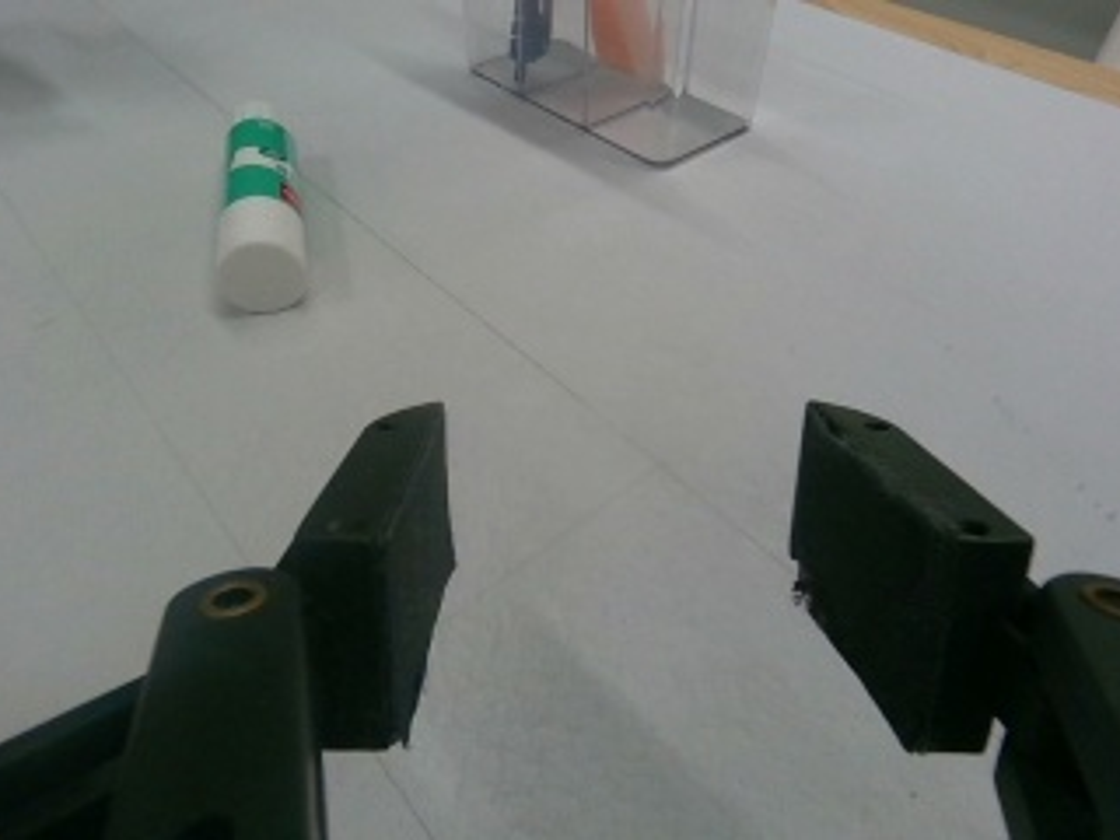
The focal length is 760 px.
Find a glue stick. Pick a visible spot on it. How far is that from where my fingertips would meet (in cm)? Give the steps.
Where the fingertips would meet: pixel (615, 463), depth: about 11.2 cm
Glue stick: pixel (260, 222), depth: about 22.4 cm
Ahead = object depth - fingertip depth = 22.4 - 11.2 = 11.2 cm
Right of the fingertips: about -9.6 cm
Down from the fingertips: about -6.5 cm
Total distance = sqrt(ahead^2 + right^2 + down^2) = sqrt(11.2^2 + (-9.6)^2 + (-6.5)^2) = 16.1 cm
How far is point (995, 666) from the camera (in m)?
0.072
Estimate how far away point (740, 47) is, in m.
0.279
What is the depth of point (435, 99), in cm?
33.6
